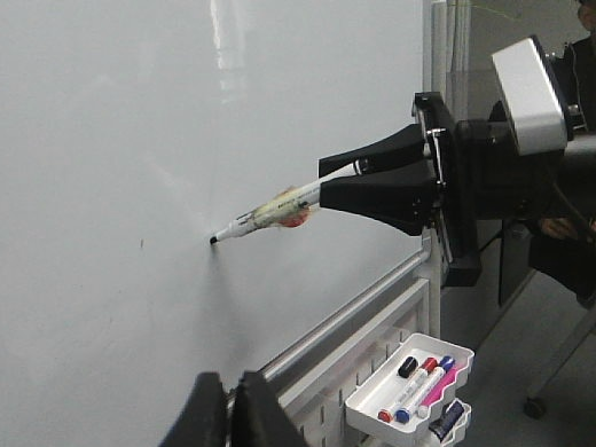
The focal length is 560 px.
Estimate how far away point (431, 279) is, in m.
0.80
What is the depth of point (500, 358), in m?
2.02
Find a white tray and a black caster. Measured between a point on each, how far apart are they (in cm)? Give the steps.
White tray: pixel (375, 394), depth ≈ 70.6 cm
Black caster: pixel (533, 407), depth ≈ 170.9 cm
Gap in the image plane ≈ 78.2 cm
Depth gap = 170.9 − 70.6 = 100.3 cm
Distance = √(gap in the image plane² + depth gap²) = √(78.2² + 100.3²) = 127.2 cm
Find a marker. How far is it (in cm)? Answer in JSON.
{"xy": [418, 377], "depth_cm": 72.7}
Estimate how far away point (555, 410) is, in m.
1.71
